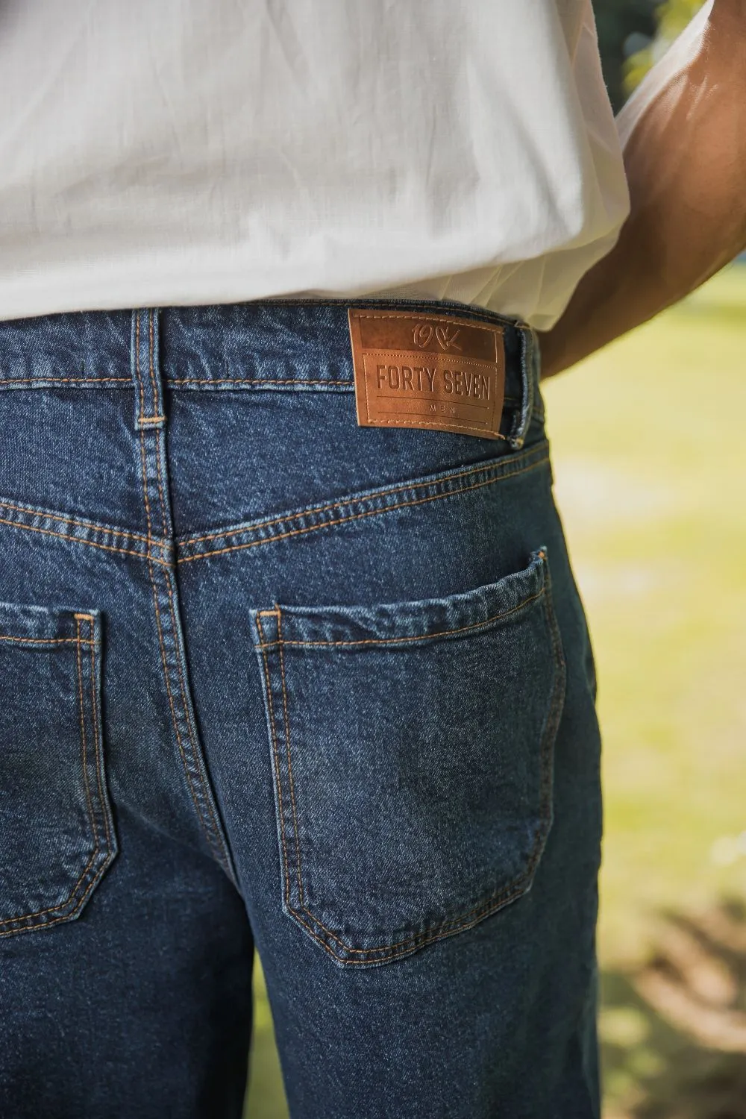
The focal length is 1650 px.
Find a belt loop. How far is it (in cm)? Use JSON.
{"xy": [526, 386], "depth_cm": 78.7}
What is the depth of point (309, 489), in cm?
72.7
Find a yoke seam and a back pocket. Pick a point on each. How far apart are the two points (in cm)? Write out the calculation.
Yoke seam: at (358, 514), depth ≈ 72.9 cm
Back pocket: at (412, 759), depth ≈ 73.9 cm
Difference across the image ≈ 11.2 cm
Depth difference = 73.9 - 72.9 = 1.0 cm
Straight-line distance = sqrt(difference across the image^2 + depth difference^2) = sqrt(11.2^2 + 1.0^2) = 11.2 cm
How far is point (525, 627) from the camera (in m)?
0.767
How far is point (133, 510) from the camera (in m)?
0.724
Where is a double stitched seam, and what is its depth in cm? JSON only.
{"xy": [158, 620], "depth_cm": 73.1}
